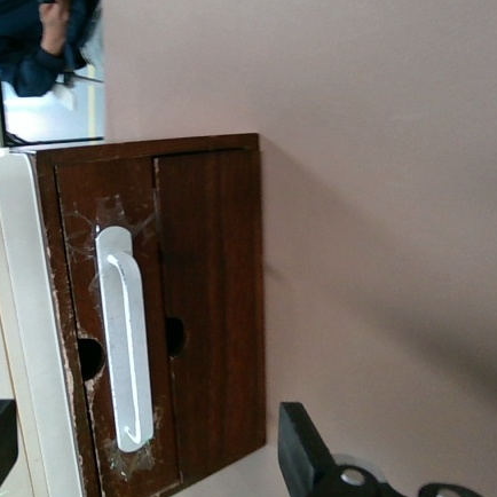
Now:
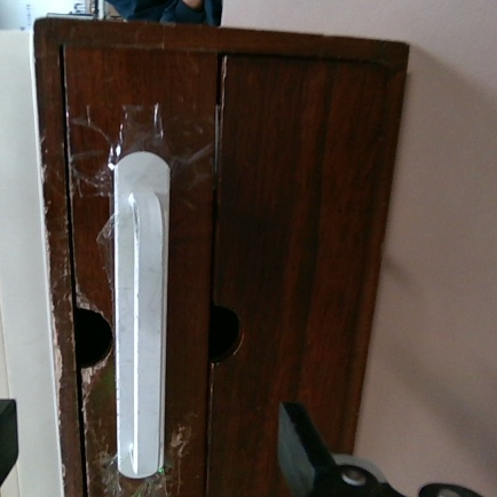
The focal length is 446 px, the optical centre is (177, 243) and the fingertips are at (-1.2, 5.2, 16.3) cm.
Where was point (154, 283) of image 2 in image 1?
[138, 310]
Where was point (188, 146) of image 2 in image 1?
[139, 217]
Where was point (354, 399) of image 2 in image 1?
[261, 360]
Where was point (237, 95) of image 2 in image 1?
[166, 181]
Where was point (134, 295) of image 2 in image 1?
[126, 321]
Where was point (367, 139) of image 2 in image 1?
[244, 194]
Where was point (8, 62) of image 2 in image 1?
[16, 180]
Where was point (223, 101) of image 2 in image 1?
[158, 186]
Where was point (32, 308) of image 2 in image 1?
[46, 346]
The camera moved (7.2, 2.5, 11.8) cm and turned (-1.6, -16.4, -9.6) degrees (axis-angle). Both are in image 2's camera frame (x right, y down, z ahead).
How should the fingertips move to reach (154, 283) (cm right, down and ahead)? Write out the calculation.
Same point in image 1: (138, 310)
Lens distortion: small
Without the rotation = (138, 310) rotated by (1.6, 16.4, 9.6) degrees = (256, 301)
Shift in x = 256 - 154 = 102 px
Pixels from centre = 256 - 177 = 79 px
Depth = (focal length * move right - pixels from centre * move ahead) / shift = (446 * 7.2 - 79 * 11.8) / 102 = (3211.2 - 932.2) / 102 = 2279 / 102 = 22.3 cm
Right of the camera = (x - centre x) * depth / focal length = (154 - 177) * 22.3 / 446 = -1.1 cm
Down from the camera = (y - centre y) * depth / focal length = (283 - 243) * 22.3 / 446 = 2.0 cm
Offset = (right, down, depth) - fingertips = (-1.1, 2.0, 22.3) - (-1.2, 5.2, 16.3) = (0.1, -3.2, 6.0) cm
Would closing now pinch that exact spot? no
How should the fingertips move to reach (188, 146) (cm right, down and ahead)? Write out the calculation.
Same point in image 1: (139, 217)
Lens distortion: small
Without the rotation = (139, 217) rotated by (1.6, 16.4, 9.6) degrees = (274, 209)
Shift in x = 274 - 188 = 86 px
Pixels from centre = 274 - 177 = 97 px
Depth = (focal length * move right - pixels from centre * move ahead) / shift = (446 * 7.2 - 97 * 11.8) / 86 = (3211.2 - 1144.6) / 86 = 2066.6 / 86 = 24.0 cm
Right of the camera = (x - centre x) * depth / focal length = (188 - 177) * 24.0 / 446 = 0.6 cm
Down from the camera = (y - centre y) * depth / focal length = (146 - 243) * 24.0 / 446 = -5.2 cm
Offset = (right, down, depth) - fingertips = (0.6, -5.2, 24.0) - (-1.2, 5.2, 16.3) = (1.8, -10.4, 7.7) cm
Would closing now pinch that exact spot? no
